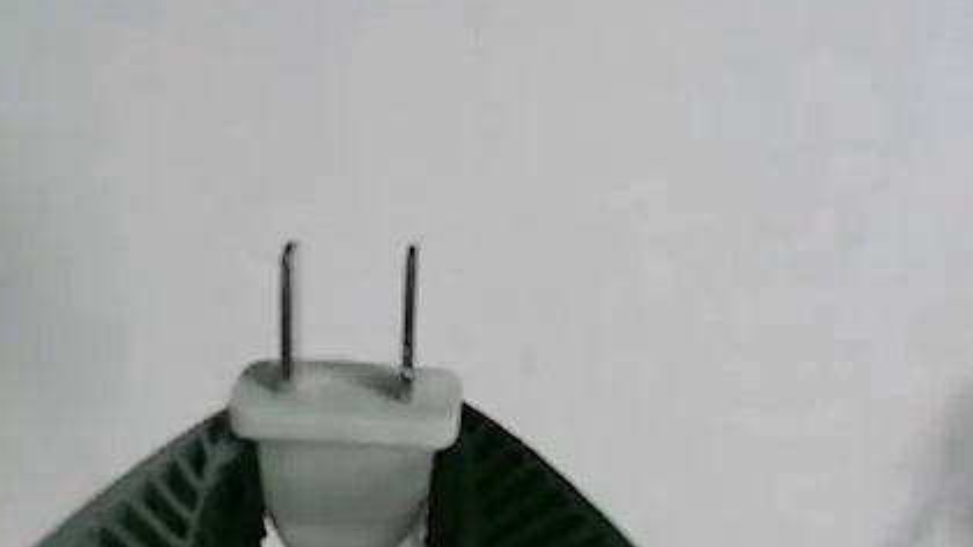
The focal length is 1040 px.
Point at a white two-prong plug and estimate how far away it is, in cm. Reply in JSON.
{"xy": [348, 434], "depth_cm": 11.7}
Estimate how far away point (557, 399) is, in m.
0.275
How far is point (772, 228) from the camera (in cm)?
28.6
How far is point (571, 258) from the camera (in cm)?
28.6
